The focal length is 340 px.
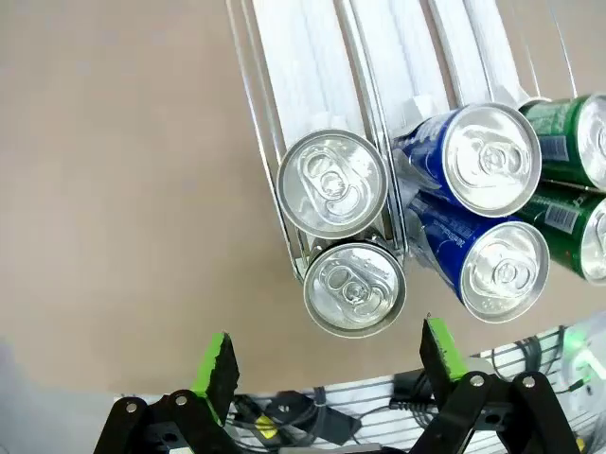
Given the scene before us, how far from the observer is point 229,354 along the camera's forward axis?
134mm

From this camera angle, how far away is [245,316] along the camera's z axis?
31.6cm

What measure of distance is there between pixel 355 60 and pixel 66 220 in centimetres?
32.9

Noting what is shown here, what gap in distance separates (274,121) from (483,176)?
0.603ft

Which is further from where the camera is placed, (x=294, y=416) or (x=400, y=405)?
(x=294, y=416)

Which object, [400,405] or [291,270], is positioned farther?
[400,405]

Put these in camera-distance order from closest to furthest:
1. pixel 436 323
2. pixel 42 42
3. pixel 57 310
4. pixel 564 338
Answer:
1. pixel 436 323
2. pixel 42 42
3. pixel 57 310
4. pixel 564 338

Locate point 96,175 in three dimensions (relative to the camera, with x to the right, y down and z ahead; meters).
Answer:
(-0.205, -0.055, 0.296)

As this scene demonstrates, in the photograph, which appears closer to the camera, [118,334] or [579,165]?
[579,165]

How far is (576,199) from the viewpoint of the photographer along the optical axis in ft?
0.491

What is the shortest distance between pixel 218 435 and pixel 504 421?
8.5 cm

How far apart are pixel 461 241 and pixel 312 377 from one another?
234 millimetres

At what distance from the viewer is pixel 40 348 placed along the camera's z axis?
14.29 inches

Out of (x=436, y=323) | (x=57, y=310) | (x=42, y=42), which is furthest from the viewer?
(x=57, y=310)

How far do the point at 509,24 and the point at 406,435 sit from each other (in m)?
0.611

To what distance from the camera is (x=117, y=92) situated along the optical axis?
0.275 m

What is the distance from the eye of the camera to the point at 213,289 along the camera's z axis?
31.2 centimetres

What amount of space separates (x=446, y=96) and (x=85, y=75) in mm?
342

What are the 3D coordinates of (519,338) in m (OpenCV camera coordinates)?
(0.229, 0.114, 0.301)

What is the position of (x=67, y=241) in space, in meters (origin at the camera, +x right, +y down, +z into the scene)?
(-0.259, 0.012, 0.317)

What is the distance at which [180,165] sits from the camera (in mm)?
288

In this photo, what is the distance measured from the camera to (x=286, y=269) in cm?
30.1

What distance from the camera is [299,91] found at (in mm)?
259
